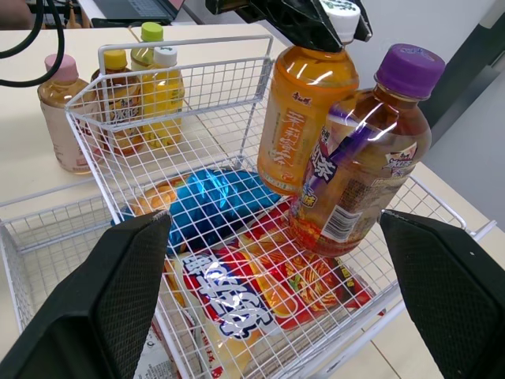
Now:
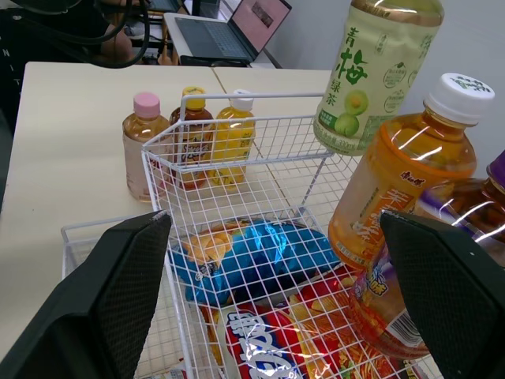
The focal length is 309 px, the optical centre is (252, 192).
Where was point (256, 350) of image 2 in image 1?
[213, 282]
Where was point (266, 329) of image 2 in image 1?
[221, 265]
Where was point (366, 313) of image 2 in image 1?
[303, 225]
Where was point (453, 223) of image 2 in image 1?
[355, 127]
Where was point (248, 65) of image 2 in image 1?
[168, 24]
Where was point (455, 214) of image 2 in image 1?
[357, 119]
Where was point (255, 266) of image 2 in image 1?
[202, 211]
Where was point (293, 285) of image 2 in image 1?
[241, 223]
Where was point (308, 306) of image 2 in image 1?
[257, 238]
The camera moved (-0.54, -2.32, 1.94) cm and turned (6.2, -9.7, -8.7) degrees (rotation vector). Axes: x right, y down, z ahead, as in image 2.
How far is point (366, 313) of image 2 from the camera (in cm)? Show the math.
Same point in image 1: (303, 225)
Lens distortion: small
With the camera's turn undone = (303, 225) rotated by (-6.2, 9.7, 8.7) degrees = (352, 273)
Shift in y = 273 − 313 = -40 px
Pixels from centre = 273 − 192 = 81 px
Depth = (focal length × move down − pixels from centre × move ahead) ÷ shift = (309 × (-2.32) − 81 × 1.94) ÷ (-40) = (-716.88 − 157.14) ÷ (-40) = -874.02 ÷ (-40) = 21.9 cm
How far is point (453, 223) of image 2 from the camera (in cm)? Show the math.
Same point in image 1: (355, 127)
Lens distortion: small
With the camera's turn undone = (355, 127) rotated by (-6.2, 9.7, 8.7) degrees = (422, 179)
Shift in y = 179 − 223 = -44 px
Pixels from centre = 179 − 192 = -13 px
Depth = (focal length × move down − pixels from centre × move ahead) ÷ shift = (309 × (-2.32) − (-13) × 1.94) ÷ (-44) = (-716.88 − (-25.22)) ÷ (-44) = -691.66 ÷ (-44) = 15.7 cm
